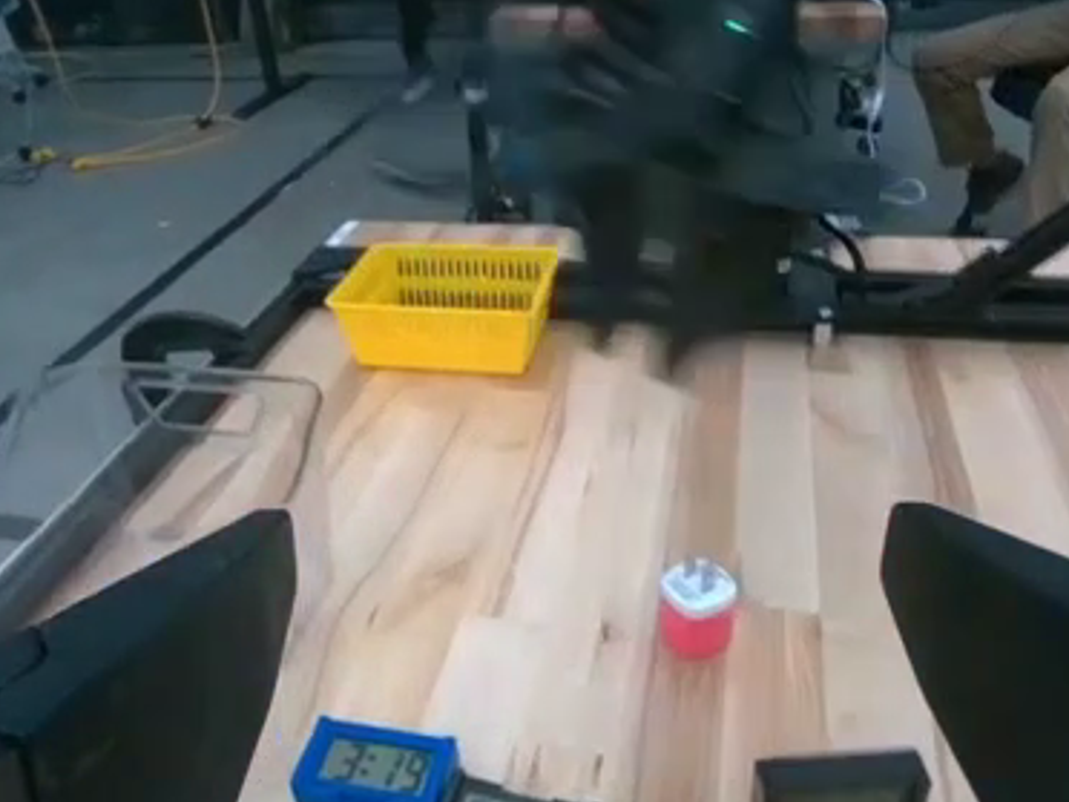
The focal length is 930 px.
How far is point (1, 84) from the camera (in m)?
4.947
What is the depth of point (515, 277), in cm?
74.8
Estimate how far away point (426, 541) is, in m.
0.525
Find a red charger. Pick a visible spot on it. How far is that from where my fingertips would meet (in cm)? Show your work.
Where the fingertips would meet: pixel (603, 549), depth ≈ 11.0 cm
Red charger: pixel (699, 590), depth ≈ 42.9 cm
Ahead = object depth - fingertip depth = 42.9 - 11.0 = 31.9 cm
Right of the fingertips ≈ 7.4 cm
Down from the fingertips ≈ 7.5 cm
Distance = sqrt(ahead^2 + right^2 + down^2) = sqrt(31.9^2 + 7.4^2 + 7.5^2) = 33.6 cm
